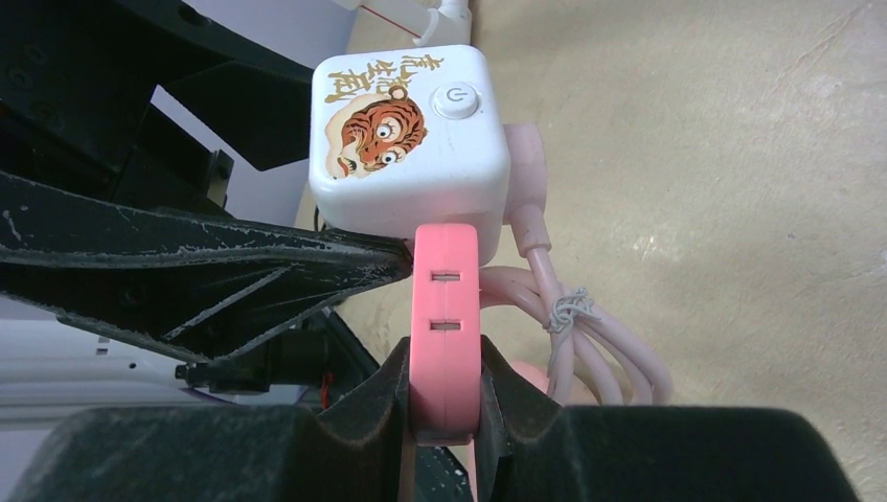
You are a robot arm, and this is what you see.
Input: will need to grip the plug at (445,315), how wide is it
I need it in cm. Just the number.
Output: 1.6
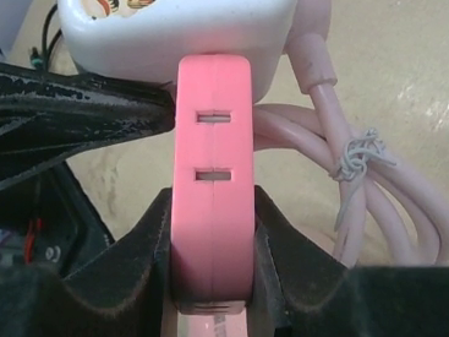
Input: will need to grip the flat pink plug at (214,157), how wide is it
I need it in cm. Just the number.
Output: 1.6
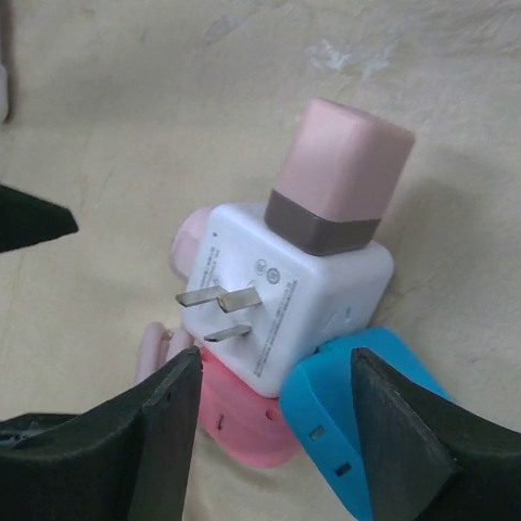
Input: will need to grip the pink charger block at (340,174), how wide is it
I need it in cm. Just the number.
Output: 3.8
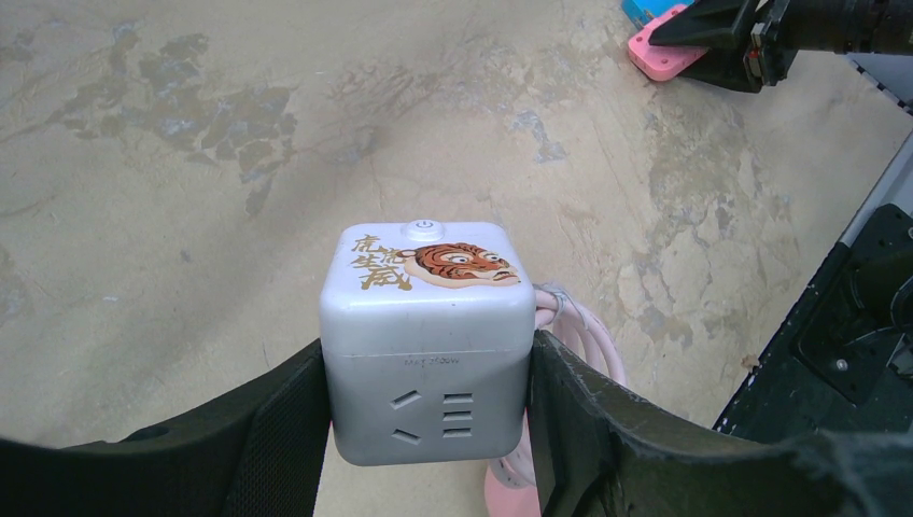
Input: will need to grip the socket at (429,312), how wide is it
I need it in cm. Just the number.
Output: 5.4
